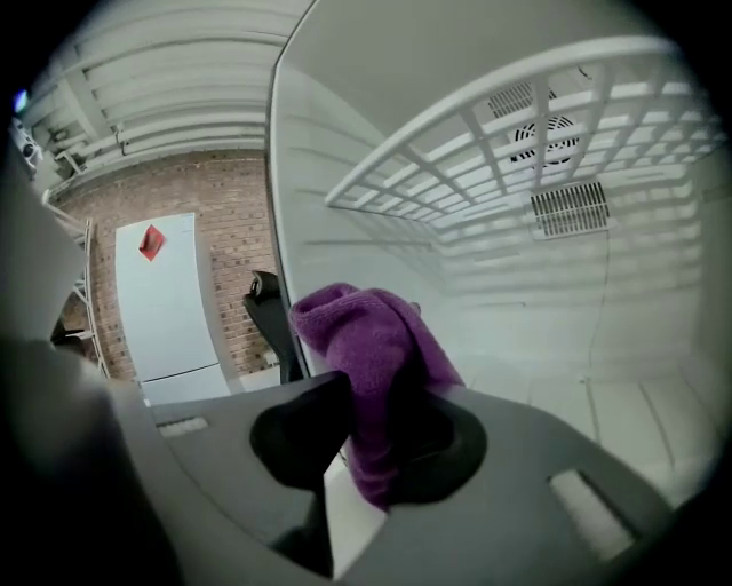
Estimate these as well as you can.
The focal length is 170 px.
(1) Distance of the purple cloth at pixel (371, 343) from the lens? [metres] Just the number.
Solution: 0.086
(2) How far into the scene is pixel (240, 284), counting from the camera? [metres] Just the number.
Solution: 1.229
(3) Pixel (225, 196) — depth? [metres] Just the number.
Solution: 1.144
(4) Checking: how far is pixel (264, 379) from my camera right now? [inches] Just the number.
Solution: 48.8
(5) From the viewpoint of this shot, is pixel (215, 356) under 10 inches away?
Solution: nope
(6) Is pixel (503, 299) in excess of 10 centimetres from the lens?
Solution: yep
